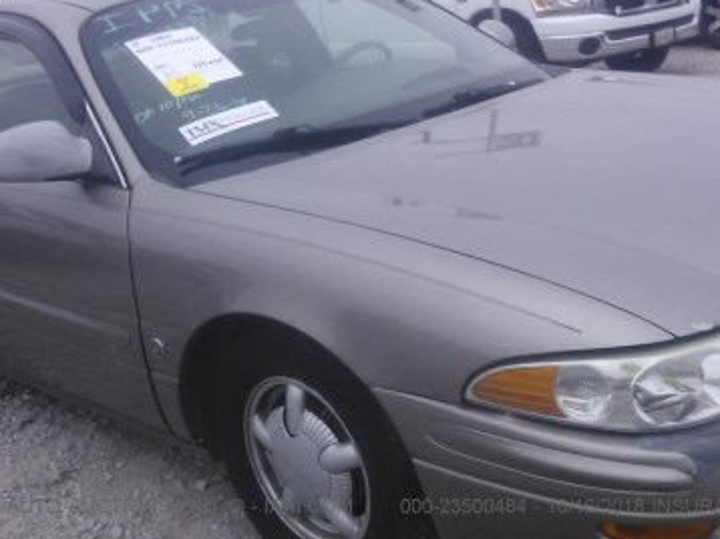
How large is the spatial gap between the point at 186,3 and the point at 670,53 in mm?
9592

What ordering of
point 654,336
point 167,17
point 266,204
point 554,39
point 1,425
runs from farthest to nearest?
point 554,39, point 1,425, point 167,17, point 266,204, point 654,336

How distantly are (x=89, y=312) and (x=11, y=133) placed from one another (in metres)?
0.54

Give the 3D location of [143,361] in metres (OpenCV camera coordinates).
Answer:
(-0.58, 0.25, 3.07)

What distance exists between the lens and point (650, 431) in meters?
2.17

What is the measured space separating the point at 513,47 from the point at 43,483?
2219 mm

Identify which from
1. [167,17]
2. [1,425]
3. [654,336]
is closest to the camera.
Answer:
[654,336]

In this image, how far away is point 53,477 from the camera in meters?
3.76

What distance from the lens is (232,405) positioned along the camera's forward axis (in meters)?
2.91

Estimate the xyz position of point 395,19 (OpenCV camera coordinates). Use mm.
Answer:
(121, -858, 3873)

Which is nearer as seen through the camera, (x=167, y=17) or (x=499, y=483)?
(x=499, y=483)

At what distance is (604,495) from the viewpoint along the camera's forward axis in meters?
2.17

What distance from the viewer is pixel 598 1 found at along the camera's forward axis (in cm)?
957

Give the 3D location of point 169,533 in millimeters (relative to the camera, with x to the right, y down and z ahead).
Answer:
(-552, 769, 3314)

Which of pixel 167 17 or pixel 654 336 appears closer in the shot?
pixel 654 336

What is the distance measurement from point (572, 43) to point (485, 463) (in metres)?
7.72

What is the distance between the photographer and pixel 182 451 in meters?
3.73

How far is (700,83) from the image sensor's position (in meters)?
3.70

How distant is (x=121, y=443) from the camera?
3.93 meters

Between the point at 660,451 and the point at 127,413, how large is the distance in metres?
1.68

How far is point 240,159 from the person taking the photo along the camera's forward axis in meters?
3.06

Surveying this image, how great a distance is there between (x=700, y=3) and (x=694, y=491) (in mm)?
10141

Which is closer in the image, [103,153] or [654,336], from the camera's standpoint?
[654,336]
